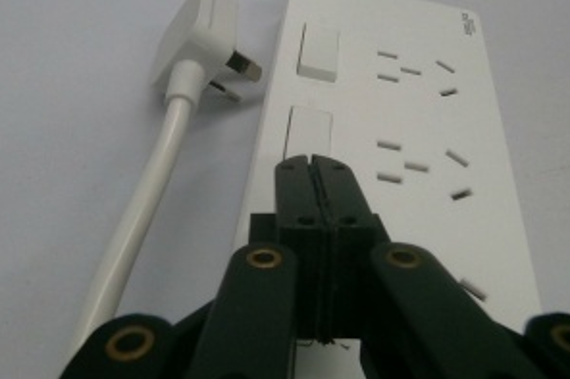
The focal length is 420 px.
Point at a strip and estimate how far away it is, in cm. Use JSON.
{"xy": [416, 118], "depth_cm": 14.5}
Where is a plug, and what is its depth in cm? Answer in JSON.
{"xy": [201, 39], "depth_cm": 13.7}
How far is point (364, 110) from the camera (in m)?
0.14
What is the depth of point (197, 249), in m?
0.14
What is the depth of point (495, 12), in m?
0.23
